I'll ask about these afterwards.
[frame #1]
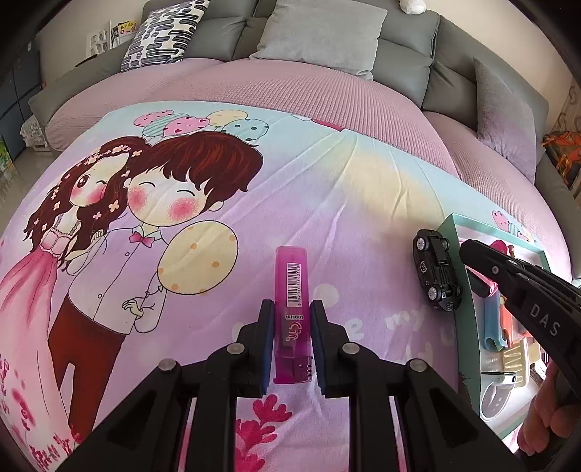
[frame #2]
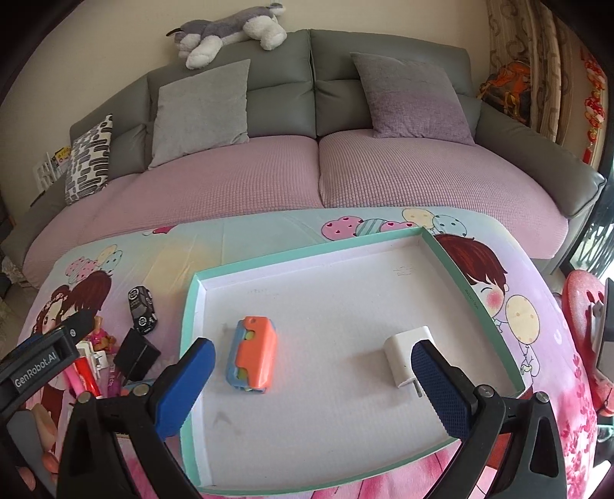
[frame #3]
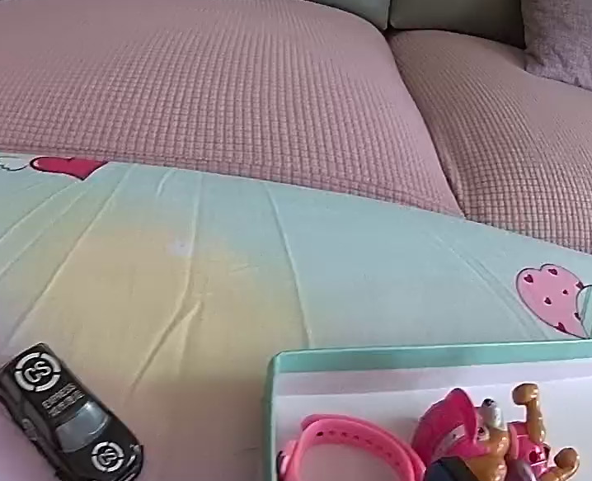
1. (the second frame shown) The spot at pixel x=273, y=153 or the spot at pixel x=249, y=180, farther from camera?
The spot at pixel x=273, y=153.
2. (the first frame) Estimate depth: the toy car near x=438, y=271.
Around 14.8 centimetres.
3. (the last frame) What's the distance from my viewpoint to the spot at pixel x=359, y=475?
Around 18.9 centimetres.
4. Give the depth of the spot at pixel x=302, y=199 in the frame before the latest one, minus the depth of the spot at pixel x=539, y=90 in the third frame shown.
-15.5 centimetres.
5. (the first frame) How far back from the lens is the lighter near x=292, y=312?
Around 11.6 centimetres.
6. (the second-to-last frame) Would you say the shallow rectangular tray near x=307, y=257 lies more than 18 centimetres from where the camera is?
Yes.
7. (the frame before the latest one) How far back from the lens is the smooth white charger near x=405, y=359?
Around 16.8 centimetres.
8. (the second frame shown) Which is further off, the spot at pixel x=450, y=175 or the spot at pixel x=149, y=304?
The spot at pixel x=450, y=175.
